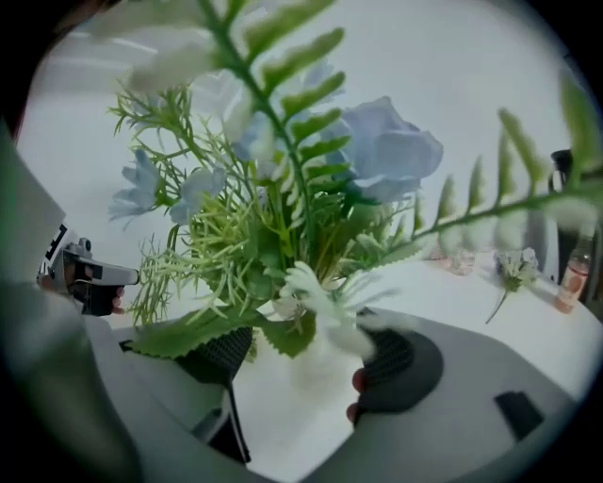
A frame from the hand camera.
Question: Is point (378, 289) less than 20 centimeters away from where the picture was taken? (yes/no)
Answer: No

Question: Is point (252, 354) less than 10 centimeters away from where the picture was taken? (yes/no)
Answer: No

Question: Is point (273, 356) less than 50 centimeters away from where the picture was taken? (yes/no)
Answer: Yes

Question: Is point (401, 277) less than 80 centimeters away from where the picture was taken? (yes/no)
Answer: Yes

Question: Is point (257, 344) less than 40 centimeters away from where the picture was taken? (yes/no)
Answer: Yes

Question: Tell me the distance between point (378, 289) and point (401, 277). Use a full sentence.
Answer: Point (401, 277) lies at a distance from point (378, 289) of about 96 millimeters.

